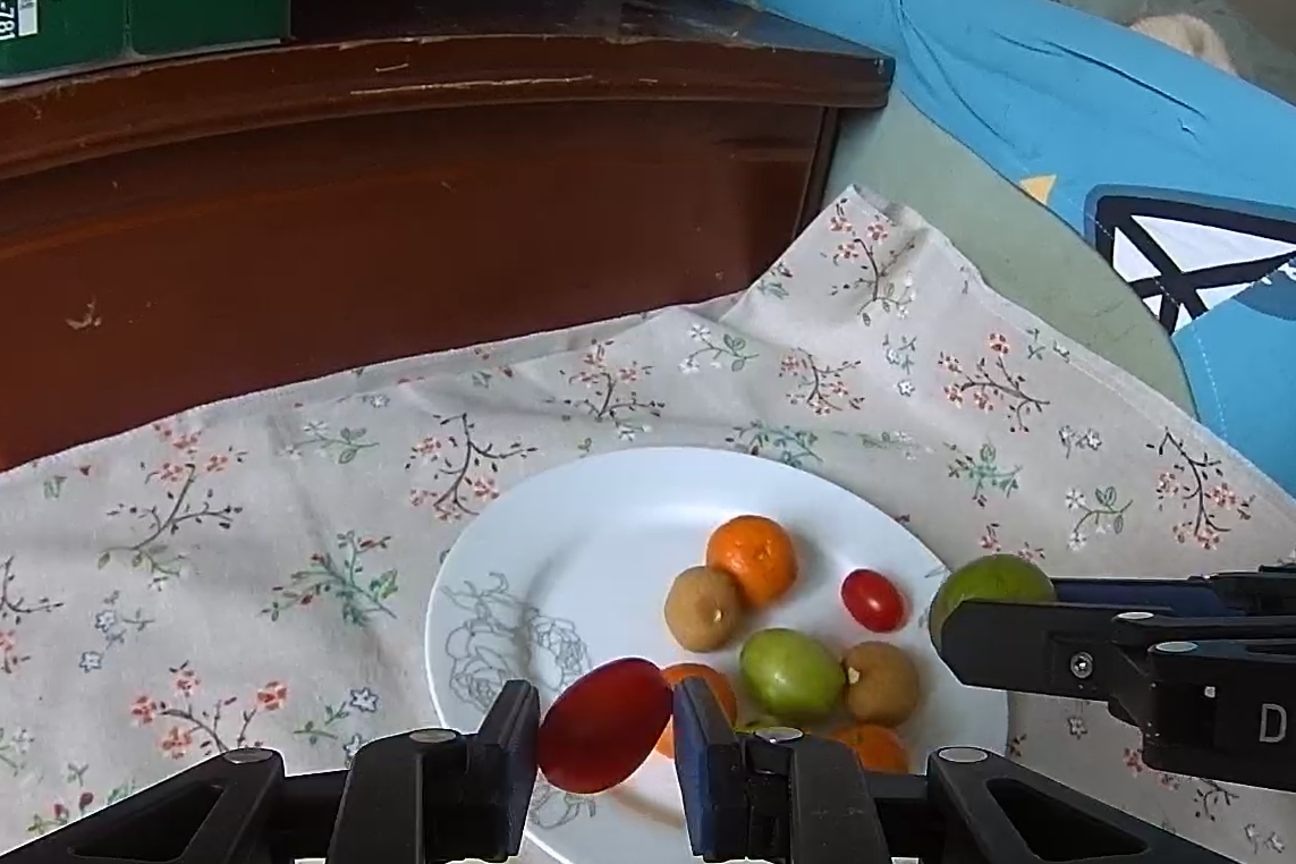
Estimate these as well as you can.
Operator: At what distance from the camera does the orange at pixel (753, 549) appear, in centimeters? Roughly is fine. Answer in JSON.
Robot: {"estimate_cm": 30}
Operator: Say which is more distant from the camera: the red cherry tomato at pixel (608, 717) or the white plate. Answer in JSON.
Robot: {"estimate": "white plate"}
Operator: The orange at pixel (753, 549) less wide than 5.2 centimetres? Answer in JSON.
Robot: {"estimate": true}
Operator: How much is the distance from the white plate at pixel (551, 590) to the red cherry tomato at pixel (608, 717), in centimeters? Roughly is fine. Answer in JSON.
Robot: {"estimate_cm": 16}
